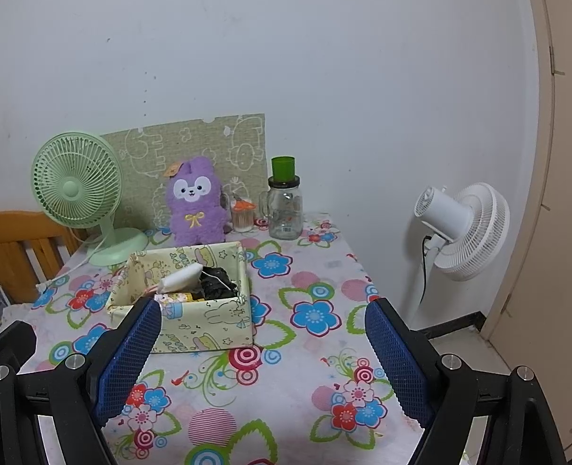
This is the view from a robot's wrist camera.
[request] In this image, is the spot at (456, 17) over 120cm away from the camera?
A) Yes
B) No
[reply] B) No
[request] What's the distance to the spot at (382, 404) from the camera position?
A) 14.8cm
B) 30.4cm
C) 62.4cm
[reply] B) 30.4cm
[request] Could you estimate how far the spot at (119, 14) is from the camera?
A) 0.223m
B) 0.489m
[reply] B) 0.489m
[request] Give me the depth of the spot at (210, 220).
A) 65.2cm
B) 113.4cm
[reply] A) 65.2cm
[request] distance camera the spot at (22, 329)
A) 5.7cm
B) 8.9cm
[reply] B) 8.9cm
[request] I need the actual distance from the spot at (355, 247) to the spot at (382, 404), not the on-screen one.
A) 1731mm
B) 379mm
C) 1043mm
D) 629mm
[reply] D) 629mm
